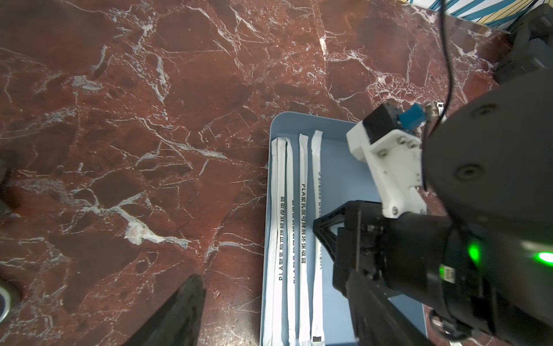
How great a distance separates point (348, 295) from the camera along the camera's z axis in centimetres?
9.3

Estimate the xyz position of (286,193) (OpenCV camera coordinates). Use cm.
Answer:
(1.3, 2.5, 24.6)

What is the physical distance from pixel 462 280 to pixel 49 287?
330 mm

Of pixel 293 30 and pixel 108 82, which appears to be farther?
pixel 293 30

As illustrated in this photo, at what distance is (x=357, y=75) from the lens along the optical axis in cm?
33.6

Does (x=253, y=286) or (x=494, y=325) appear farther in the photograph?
(x=253, y=286)

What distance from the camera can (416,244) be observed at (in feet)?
0.442

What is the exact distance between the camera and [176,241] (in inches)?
8.39

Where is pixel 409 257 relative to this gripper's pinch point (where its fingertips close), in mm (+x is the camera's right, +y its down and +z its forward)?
(93, 5, 40)

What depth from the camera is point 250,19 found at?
313mm

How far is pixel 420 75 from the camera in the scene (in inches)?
14.77

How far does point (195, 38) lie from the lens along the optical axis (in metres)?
0.282

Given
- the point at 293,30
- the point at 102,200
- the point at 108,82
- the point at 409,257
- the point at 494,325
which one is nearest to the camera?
the point at 494,325

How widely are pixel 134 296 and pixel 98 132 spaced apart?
6.81 inches

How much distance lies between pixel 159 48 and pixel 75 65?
0.317 feet

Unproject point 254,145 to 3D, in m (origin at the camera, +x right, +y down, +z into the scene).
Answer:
(-0.028, -0.033, 0.260)

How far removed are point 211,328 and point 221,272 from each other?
50mm

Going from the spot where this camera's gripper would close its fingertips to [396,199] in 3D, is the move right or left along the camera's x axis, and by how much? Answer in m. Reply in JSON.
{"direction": "right", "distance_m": 0.098}

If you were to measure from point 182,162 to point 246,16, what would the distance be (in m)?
0.247

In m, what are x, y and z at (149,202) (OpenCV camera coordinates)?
(-0.141, 0.032, 0.217)

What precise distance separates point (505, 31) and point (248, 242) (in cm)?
79.4

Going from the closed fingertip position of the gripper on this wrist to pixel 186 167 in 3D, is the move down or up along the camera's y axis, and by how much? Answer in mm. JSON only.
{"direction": "up", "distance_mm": 55}

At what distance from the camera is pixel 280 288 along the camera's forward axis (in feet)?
0.710

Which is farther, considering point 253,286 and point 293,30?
point 293,30

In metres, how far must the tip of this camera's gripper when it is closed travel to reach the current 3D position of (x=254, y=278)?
0.142

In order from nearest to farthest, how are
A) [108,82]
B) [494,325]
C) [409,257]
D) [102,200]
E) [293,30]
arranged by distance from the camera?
[494,325]
[409,257]
[102,200]
[108,82]
[293,30]

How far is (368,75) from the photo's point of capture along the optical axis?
0.343m
